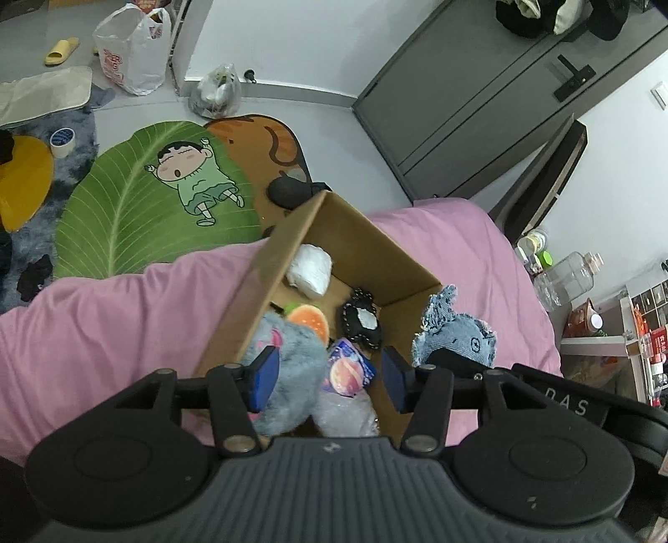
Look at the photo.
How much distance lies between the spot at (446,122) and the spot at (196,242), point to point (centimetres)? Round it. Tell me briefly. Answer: approx 107 cm
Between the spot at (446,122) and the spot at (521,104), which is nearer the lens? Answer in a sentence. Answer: The closer one is the spot at (521,104).
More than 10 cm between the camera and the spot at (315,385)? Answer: Yep
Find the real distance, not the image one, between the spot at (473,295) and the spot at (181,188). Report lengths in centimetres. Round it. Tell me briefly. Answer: Close to 77 cm.
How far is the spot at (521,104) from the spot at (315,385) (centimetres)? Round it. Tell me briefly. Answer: Close to 120 cm.
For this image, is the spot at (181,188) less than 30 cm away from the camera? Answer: Nope
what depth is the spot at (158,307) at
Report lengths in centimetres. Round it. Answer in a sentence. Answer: That's 23 cm.
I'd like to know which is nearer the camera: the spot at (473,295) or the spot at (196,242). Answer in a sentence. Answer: The nearer one is the spot at (473,295).
